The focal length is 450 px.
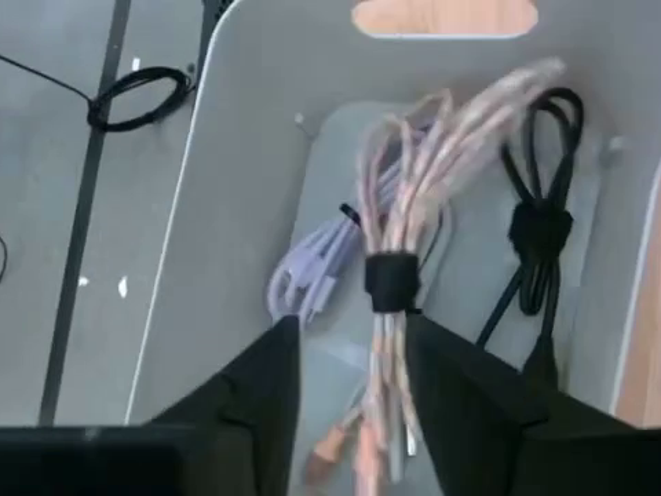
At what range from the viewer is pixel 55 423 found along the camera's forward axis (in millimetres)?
1356

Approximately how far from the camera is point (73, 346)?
4.493 feet

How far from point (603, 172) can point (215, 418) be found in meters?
0.166

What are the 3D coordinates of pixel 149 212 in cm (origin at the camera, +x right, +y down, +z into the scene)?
(-54.5, -10.5, 131.6)

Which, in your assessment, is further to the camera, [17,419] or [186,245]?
[17,419]

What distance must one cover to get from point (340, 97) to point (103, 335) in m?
1.370

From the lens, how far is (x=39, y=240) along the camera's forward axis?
1.475 m

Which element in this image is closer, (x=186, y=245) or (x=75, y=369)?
(x=186, y=245)

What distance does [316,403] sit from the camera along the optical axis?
0.193 metres

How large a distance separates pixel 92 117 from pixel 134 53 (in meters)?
0.252

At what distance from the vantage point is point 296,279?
184 millimetres

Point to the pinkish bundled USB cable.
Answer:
(405,248)

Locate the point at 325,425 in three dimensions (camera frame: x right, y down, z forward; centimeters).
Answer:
(-0.2, 7.6, 19.0)

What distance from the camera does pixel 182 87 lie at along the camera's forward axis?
4.217 ft

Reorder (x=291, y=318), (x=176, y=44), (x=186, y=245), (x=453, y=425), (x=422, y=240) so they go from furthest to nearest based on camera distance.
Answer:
(x=176, y=44) → (x=422, y=240) → (x=186, y=245) → (x=291, y=318) → (x=453, y=425)

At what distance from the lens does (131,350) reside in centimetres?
128.0

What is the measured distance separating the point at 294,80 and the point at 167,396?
130 mm

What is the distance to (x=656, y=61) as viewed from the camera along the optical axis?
0.119m
